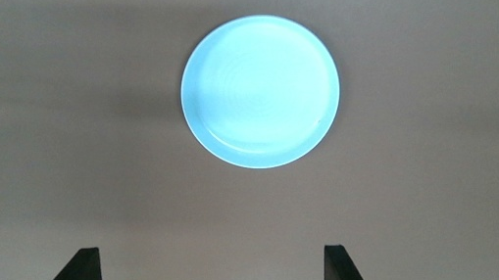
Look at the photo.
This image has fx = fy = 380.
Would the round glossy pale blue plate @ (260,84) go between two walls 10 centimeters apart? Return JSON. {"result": false}
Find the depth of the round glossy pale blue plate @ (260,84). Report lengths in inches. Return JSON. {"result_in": 18.1}
